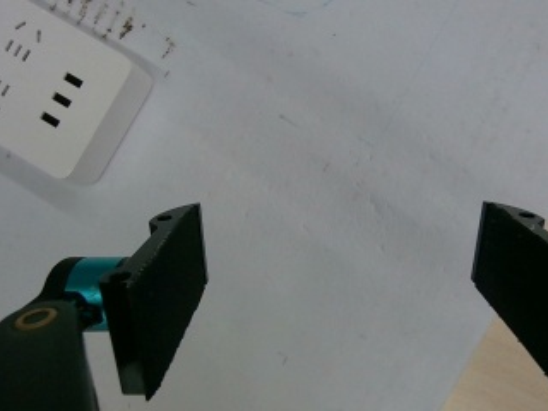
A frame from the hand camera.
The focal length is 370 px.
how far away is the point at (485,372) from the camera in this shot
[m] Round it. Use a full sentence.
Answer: Relative to the camera, the point at (485,372) sits at a depth of 0.24 m.
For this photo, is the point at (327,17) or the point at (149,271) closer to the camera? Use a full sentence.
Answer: Out of the point at (327,17) and the point at (149,271), closest to the camera is the point at (149,271).
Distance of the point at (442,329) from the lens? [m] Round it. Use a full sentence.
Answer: The distance from the camera to the point at (442,329) is 0.23 m.
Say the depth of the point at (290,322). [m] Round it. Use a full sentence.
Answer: The scene depth at the point at (290,322) is 0.24 m.
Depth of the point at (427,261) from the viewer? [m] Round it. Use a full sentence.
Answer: The distance from the camera to the point at (427,261) is 0.23 m.
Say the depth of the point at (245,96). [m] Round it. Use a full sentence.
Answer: The estimated depth of the point at (245,96) from the camera is 0.25 m.
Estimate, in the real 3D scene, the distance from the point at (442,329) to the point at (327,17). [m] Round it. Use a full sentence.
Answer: Going straight from the point at (442,329) to the point at (327,17) covers 0.22 m.
